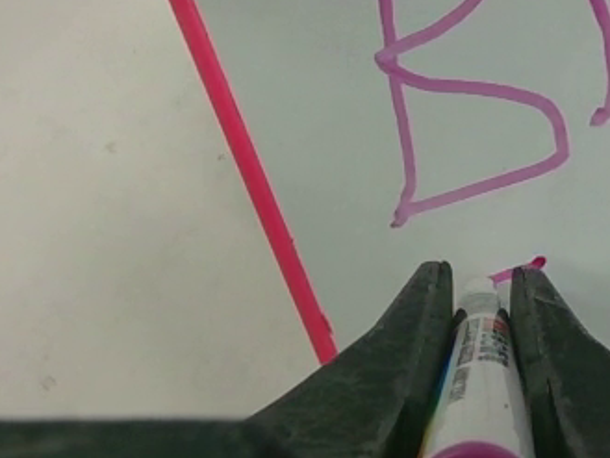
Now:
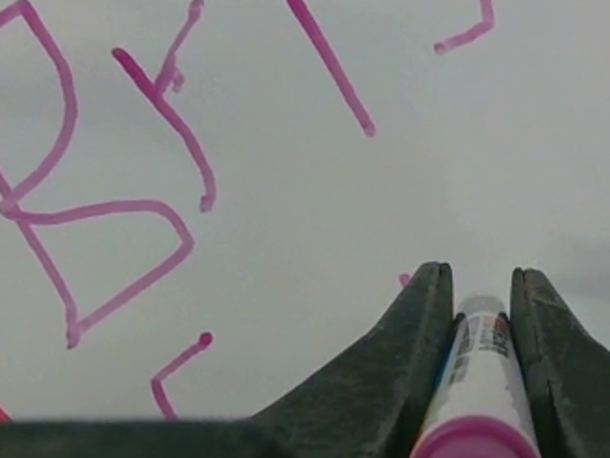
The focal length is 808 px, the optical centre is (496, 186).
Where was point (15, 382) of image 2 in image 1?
[326, 247]
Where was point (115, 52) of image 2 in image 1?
out of view
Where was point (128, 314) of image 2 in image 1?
[468, 210]
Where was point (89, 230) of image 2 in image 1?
[462, 108]
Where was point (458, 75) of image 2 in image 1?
out of view
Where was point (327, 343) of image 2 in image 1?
out of view
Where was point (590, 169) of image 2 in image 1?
out of view
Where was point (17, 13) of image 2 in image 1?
out of view
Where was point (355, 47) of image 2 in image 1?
out of view
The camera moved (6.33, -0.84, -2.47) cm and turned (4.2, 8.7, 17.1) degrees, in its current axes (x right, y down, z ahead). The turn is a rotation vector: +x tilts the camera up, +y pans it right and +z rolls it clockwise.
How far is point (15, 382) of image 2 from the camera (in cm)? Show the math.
Match in image 1: (326, 247)
Lens distortion: small
Without the rotation = (326, 247) rotated by (-4.2, -8.7, -17.1) degrees = (228, 379)
Parallax in x = 228 - 15 = 213 px
Pixels from centre = 228 - 496 = -268 px
Depth = (focal length * move right - pixels from centre * move ahead) / parallax = (808 * 6.33 - (-268) * (-2.47)) / 213 = (5114.64 - 661.96) / 213 = 4452.68 / 213 = 20.9 cm
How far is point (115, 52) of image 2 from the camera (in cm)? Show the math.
Match in image 1: out of view, so can't triangulate
Estimated depth ≈ 18.4 cm
